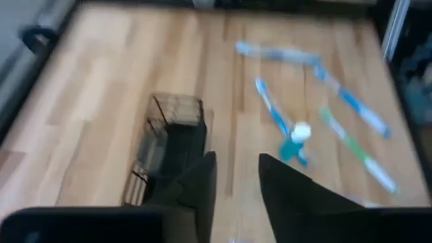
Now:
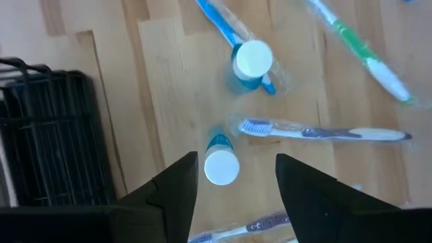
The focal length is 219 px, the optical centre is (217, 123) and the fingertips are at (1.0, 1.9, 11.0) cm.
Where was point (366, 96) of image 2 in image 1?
[365, 183]
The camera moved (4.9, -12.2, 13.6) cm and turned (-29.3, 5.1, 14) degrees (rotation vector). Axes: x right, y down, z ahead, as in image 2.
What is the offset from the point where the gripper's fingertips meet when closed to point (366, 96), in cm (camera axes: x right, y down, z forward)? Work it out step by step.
Same point in image 1: (365, 183)
Lens distortion: small
Without the rotation = (365, 183) rotated by (29.3, -5.1, -14) degrees = (338, 34)
Parallax in y = 34 - 96 = -62 px
Pixels from centre = 34 - 123 = -89 px
Depth = (focal length * move down - pixels from centre * move ahead) / parallax = (219 * (-12.2) - (-89) * 13.6) / (-62) = (-2671.8 - (-1210.4)) / (-62) = -1461.4 / (-62) = 23.6 cm
Right of the camera = (x - centre x) * depth / focal length = (366 - 217) * 23.6 / 219 = 16.1 cm
Down from the camera = (y - centre y) * depth / focal length = (96 - 123) * 23.6 / 219 = -2.9 cm
Offset = (right, down, depth) - fingertips = (16.1, -2.9, 23.6) - (1.0, 1.9, 11.0) = (15.1, -4.8, 12.6) cm
Between the fingers? no
